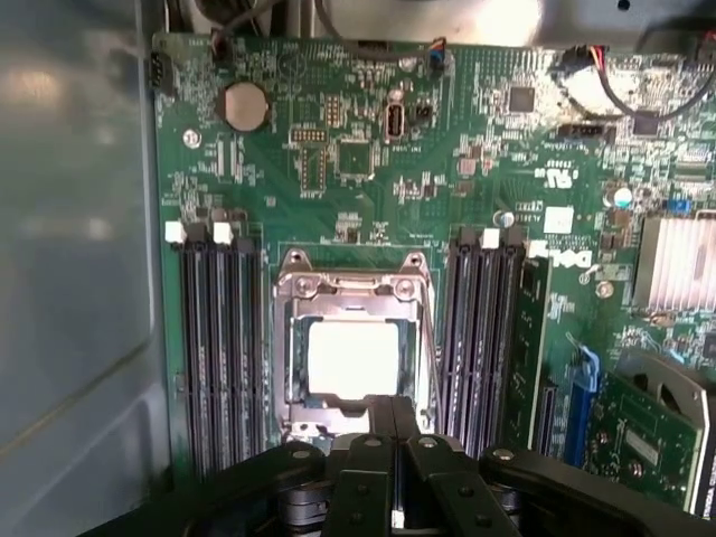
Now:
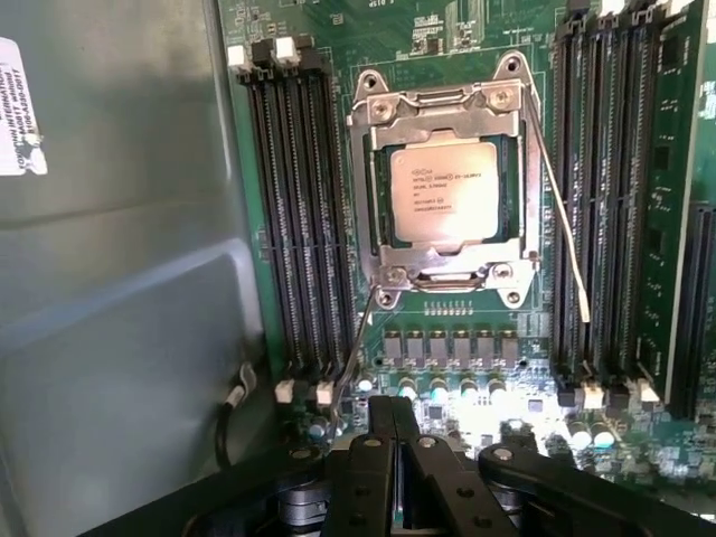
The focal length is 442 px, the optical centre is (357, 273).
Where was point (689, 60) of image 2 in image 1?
[540, 297]
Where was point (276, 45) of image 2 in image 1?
[214, 228]
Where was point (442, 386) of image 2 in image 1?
hidden
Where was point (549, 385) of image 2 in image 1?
hidden
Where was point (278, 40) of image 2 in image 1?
[215, 224]
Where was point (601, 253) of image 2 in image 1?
[475, 413]
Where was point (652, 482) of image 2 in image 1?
out of view
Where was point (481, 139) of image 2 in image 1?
[387, 320]
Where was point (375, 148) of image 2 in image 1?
[295, 316]
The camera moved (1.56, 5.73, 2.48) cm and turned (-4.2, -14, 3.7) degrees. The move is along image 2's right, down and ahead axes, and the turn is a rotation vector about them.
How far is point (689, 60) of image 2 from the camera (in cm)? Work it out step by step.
In image 1: (540, 297)
Lens distortion: small
With the camera's turn undone = (540, 297) rotated by (4.2, 14, -3.7) degrees = (684, 248)
Parallax in y = 248 − 60 = 188 px
Pixels from centre = 248 − 273 = -25 px
Depth = (focal length × move down − pixels from centre × move ahead) ÷ parallax = (442 × 5.73 − (-25) × 2.48) ÷ 188 = (2532.66 − (-62)) ÷ 188 = 2594.66 ÷ 188 = 13.8 cm
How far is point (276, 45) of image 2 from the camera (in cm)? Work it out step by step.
In image 1: (214, 228)
Lens distortion: small
With the camera's turn undone = (214, 228) rotated by (4.2, 14, -3.7) degrees = (322, 203)
Parallax in y = 203 − 45 = 158 px
Pixels from centre = 203 − 273 = -70 px
Depth = (focal length × move down − pixels from centre × move ahead) ÷ parallax = (442 × 5.73 − (-70) × 2.48) ÷ 158 = (2532.66 − (-173.6)) ÷ 158 = 2706.26 ÷ 158 = 17.1 cm
